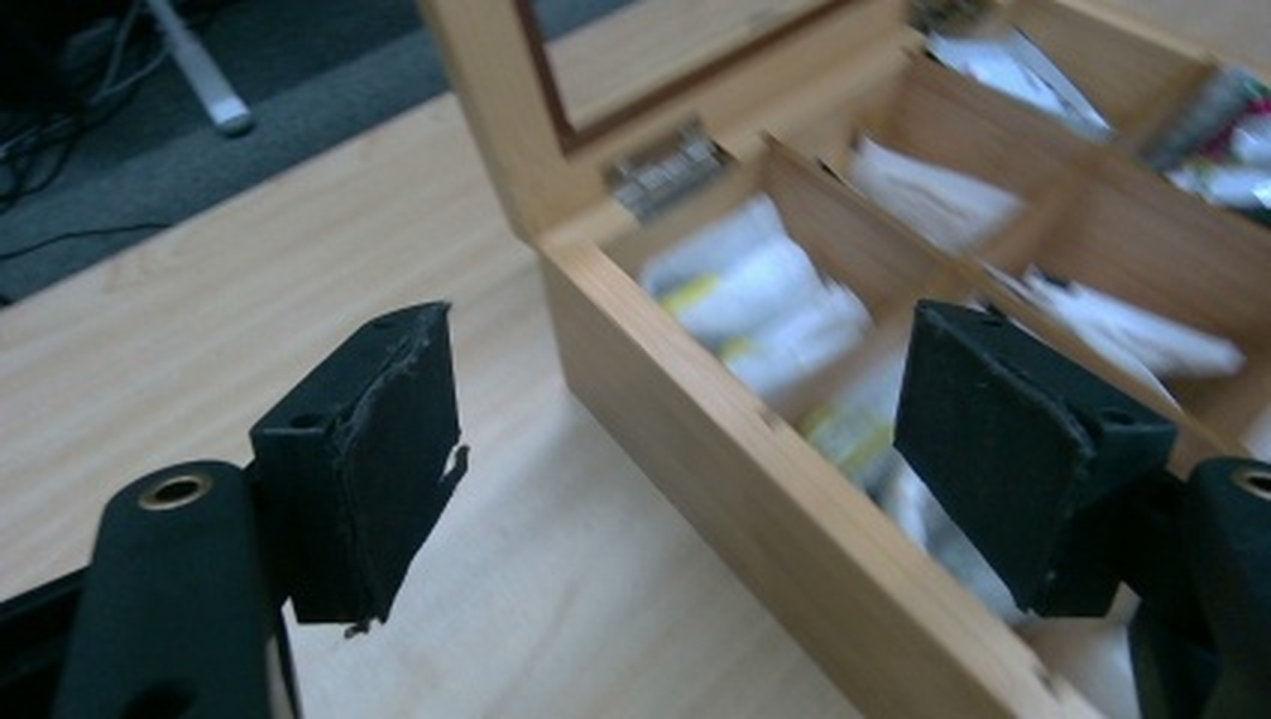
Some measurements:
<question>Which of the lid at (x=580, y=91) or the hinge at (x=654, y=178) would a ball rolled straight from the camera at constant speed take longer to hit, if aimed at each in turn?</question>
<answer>The lid</answer>
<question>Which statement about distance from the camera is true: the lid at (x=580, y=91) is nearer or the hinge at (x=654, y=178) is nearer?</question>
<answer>The hinge is nearer</answer>
